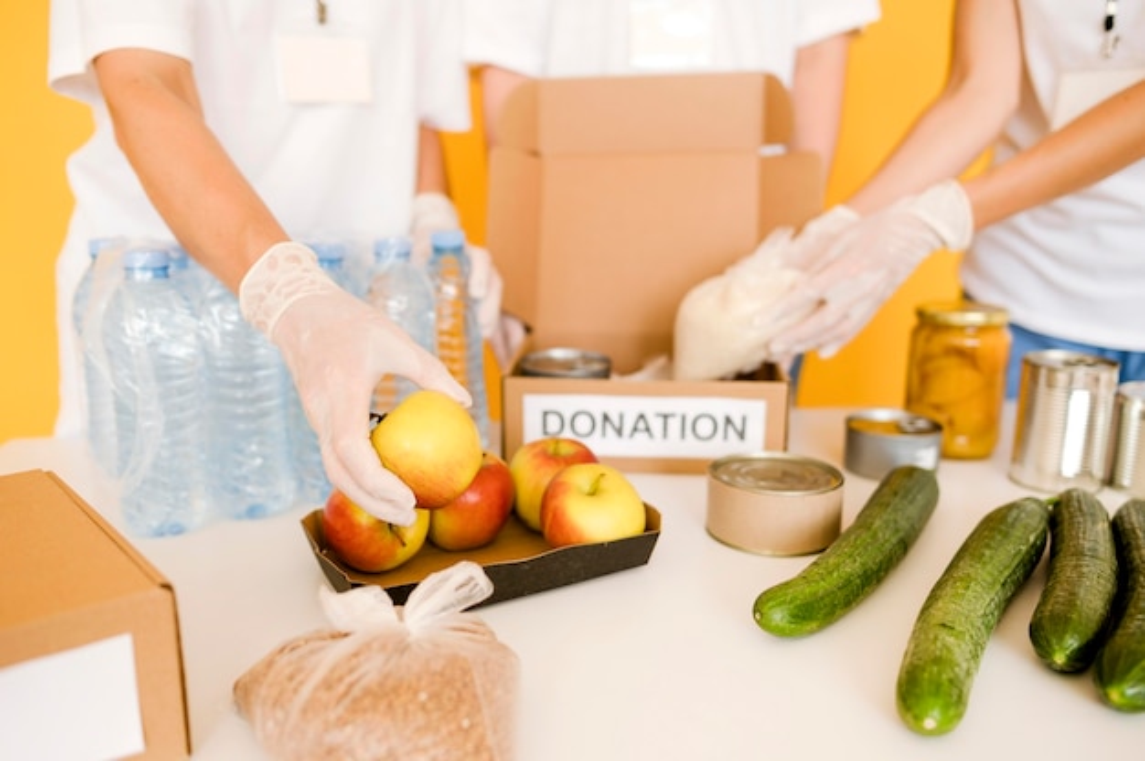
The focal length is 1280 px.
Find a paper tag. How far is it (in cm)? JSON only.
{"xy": [648, 423], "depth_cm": 106.8}
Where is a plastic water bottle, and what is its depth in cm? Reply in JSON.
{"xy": [154, 397], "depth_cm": 95.1}
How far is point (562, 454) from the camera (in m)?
0.939
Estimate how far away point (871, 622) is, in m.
0.827
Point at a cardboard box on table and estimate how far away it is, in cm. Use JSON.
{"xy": [641, 249], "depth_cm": 126.1}
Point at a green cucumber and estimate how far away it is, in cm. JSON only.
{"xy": [966, 613], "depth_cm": 75.6}
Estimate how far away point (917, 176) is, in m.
1.291
